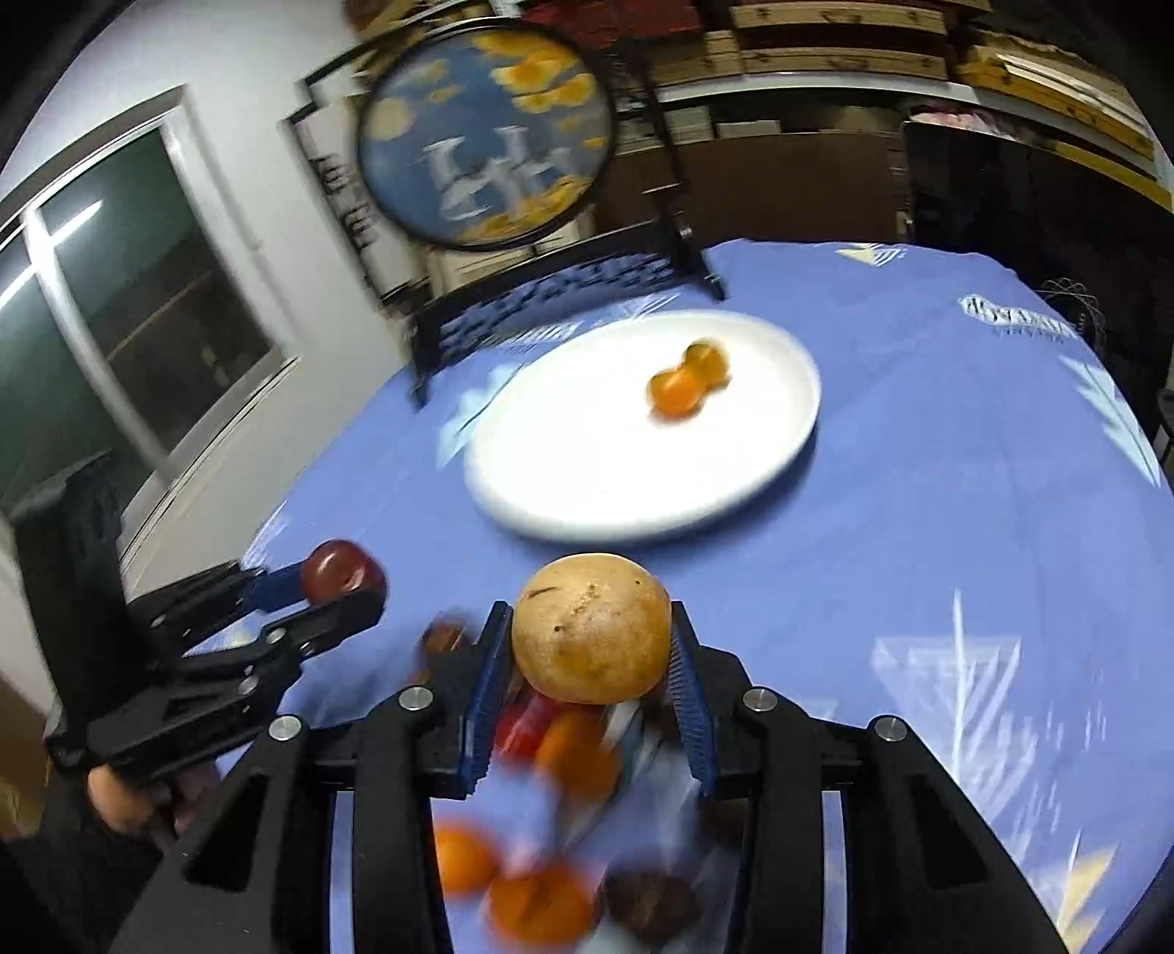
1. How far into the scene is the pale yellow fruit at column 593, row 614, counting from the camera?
About 10.2 centimeters
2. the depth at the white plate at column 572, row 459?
About 33.9 centimeters
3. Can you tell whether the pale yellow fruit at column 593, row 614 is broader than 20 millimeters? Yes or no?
Yes
